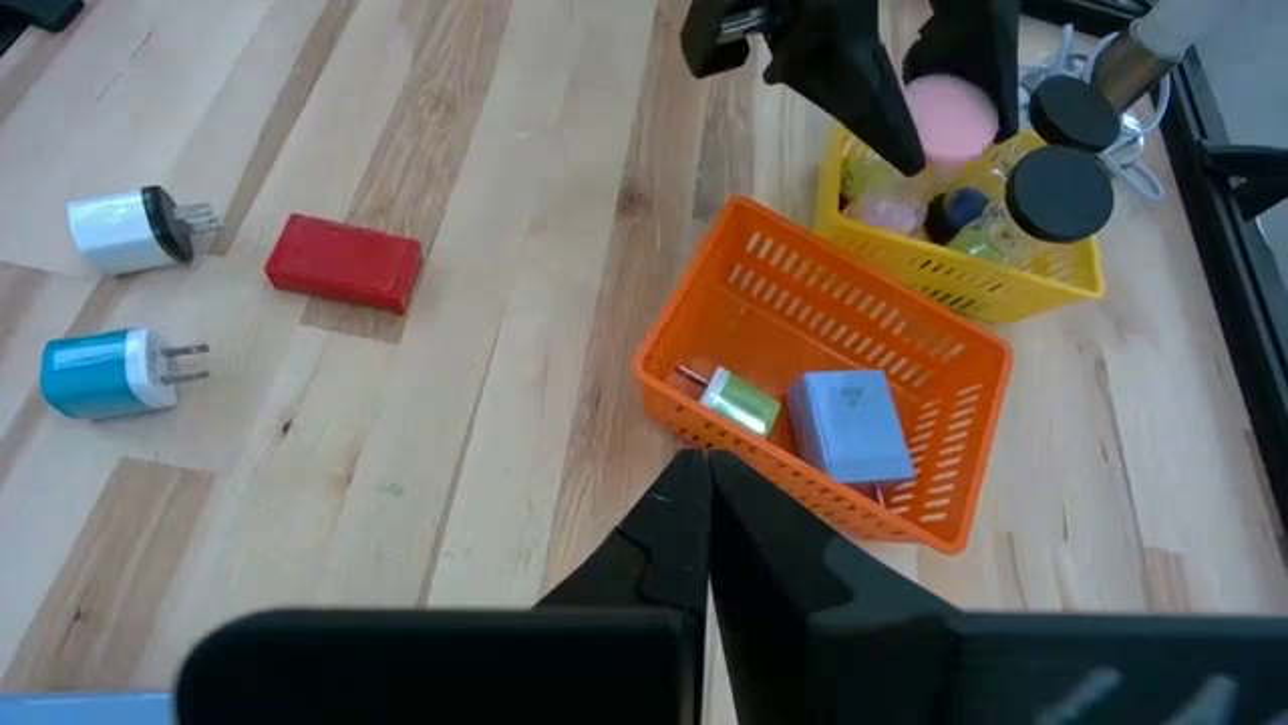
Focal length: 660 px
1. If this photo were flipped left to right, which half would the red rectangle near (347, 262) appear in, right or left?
Right.
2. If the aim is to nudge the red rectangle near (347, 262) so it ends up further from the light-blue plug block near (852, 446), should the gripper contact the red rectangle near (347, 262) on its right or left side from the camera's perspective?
Right.
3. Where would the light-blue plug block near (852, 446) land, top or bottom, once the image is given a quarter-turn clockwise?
Bottom.
